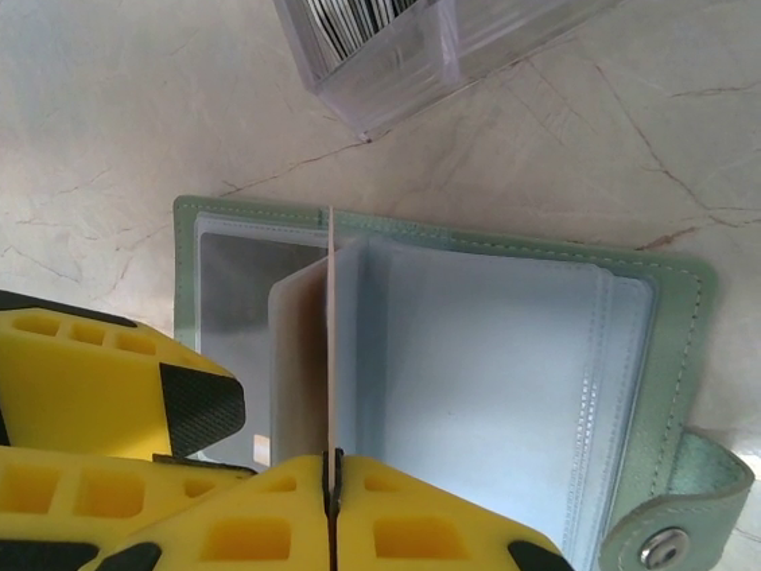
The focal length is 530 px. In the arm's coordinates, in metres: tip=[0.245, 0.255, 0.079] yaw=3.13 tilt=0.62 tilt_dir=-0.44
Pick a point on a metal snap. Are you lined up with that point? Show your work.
Metal snap: at (667, 547)
Going straight down, the gripper lands at: (463, 367)
Offset right in the image ~ 0.051 m
Offset up in the image ~ -0.026 m
Image right, in the arm's axes = (cos(yaw), sin(yaw)) = (cos(3.13), sin(3.13)) = (-1.000, 0.012)
Image up, in the arm's axes = (-sin(yaw), cos(yaw)) = (-0.012, -1.000)
Move = offset right * image right + offset up * image up = 0.051 * (-1.000, 0.012) + (-0.026) * (-0.012, -1.000) = (-0.051, 0.027) m
New position = tip + move = (0.245, 0.255) + (-0.051, 0.027) = (0.194, 0.282) m
Distance to move = sqrt((-0.051)**2 + 0.027**2) = 0.058 m
Lined up (within 0.02 m)? 0.058 >= 0.02, so no
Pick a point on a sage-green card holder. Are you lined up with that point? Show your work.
Sage-green card holder: at (520, 372)
Going straight down, the gripper lands at: (463, 367)
Offset right in the image ~ 0.015 m
Offset up in the image ~ 0.001 m
Image right, in the arm's axes = (cos(yaw), sin(yaw)) = (cos(3.13), sin(3.13)) = (-1.000, 0.012)
Image up, in the arm's axes = (-sin(yaw), cos(yaw)) = (-0.012, -1.000)
Move = offset right * image right + offset up * image up = 0.015 * (-1.000, 0.012) + 0.001 * (-0.012, -1.000) = (-0.015, -0.001) m
New position = tip + move = (0.245, 0.255) + (-0.015, -0.001) = (0.230, 0.254) m
Distance to move = sqrt((-0.015)**2 + (-0.001)**2) = 0.015 m
Lined up (within 0.02 m)? 0.015 < 0.02, so yes
